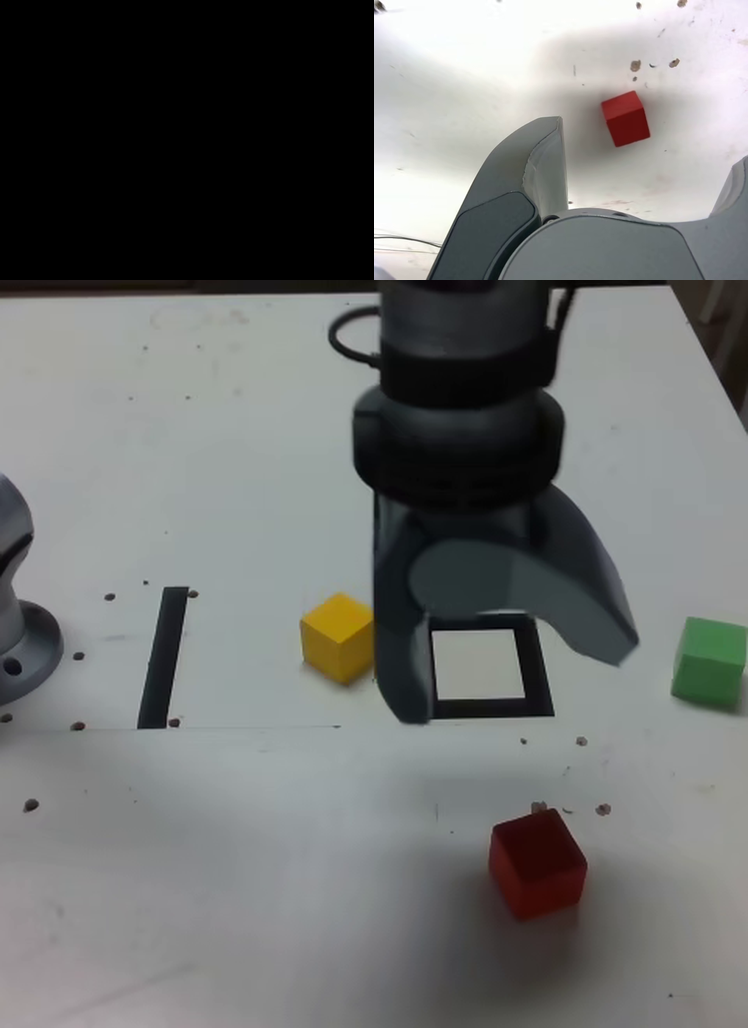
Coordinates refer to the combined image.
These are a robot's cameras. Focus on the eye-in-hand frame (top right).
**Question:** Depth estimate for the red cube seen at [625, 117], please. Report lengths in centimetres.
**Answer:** 23.2 centimetres

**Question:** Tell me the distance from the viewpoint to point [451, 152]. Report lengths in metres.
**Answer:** 0.315 metres

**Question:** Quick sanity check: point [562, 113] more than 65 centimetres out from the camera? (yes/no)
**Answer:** no

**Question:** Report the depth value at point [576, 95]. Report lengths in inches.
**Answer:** 10.2 inches

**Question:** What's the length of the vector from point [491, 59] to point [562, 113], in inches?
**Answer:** 3.9 inches

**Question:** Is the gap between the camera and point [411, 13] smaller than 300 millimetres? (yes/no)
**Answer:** yes

